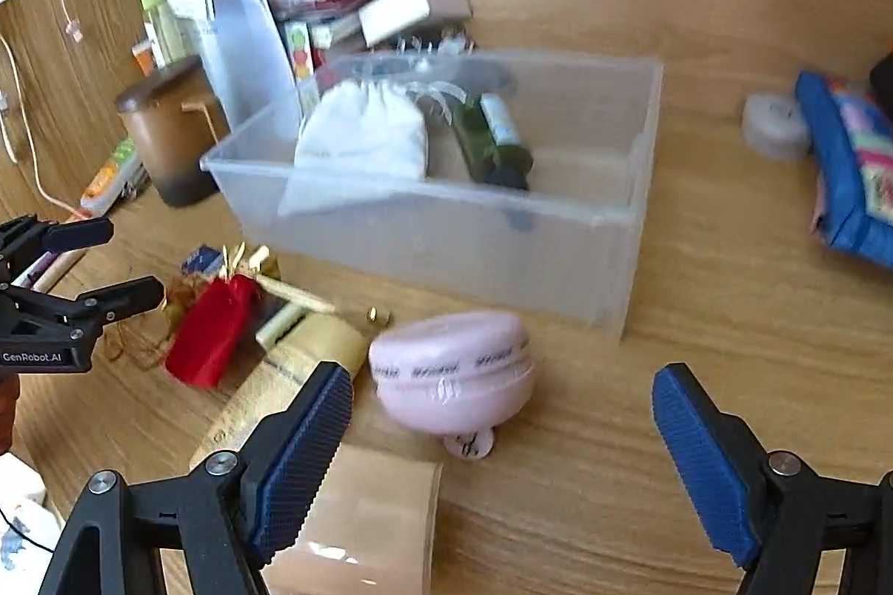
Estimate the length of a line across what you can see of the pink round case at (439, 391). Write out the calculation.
True size ≈ 5.6 cm
Endpoints: (381, 403), (534, 372)
Apparent size = √((534 - 381)² + (403 - 372)²) = 156 px
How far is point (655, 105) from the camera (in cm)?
22.2
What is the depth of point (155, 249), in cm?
30.1
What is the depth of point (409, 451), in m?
0.181
